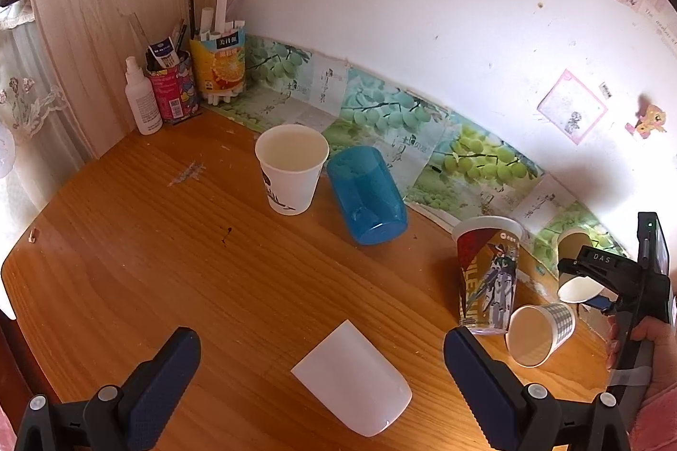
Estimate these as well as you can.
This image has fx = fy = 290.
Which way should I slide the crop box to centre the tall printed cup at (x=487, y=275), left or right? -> right
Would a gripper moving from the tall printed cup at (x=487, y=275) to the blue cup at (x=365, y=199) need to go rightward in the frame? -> no
